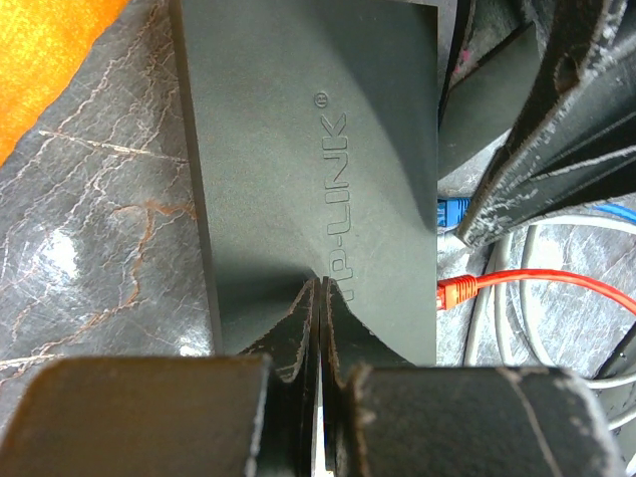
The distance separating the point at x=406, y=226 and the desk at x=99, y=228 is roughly 11.8 centimeters.
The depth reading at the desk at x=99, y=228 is 14.1 centimeters.
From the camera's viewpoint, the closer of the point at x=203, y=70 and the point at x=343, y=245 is the point at x=203, y=70.
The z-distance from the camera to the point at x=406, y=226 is 16.5 centimeters.
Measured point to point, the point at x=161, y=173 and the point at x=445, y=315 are 16.7 centimeters apart.
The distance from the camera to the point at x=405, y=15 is 14.9 centimeters.
